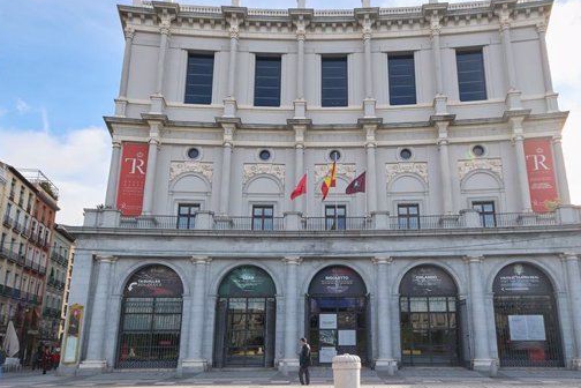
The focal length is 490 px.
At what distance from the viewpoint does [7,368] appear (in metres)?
33.8

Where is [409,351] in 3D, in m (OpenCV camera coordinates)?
(5.88, 7.74, 23.47)

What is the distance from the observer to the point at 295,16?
31590 mm

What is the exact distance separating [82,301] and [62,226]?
3.89 metres

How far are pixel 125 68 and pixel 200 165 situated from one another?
791 cm

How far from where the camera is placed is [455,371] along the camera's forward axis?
863 inches

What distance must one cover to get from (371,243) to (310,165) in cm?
712

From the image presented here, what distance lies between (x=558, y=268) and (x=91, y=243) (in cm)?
2315

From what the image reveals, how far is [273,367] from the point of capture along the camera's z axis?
77.8 ft

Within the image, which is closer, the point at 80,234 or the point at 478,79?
the point at 80,234

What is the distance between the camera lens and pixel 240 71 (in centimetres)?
3159

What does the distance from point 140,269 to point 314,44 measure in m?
17.7

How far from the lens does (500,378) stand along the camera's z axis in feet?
65.2

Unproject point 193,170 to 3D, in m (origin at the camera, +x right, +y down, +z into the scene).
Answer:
(-5.70, -1.40, 29.45)

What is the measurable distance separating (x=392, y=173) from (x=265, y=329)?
38.1 feet

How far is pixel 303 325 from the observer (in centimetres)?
2388

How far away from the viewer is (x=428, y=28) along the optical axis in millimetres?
30904

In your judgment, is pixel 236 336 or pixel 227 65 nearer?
pixel 236 336

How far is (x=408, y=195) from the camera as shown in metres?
28.2

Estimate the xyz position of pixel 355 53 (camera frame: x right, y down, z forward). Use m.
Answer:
(4.28, -9.14, 31.61)

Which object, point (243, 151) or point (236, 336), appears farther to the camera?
point (243, 151)
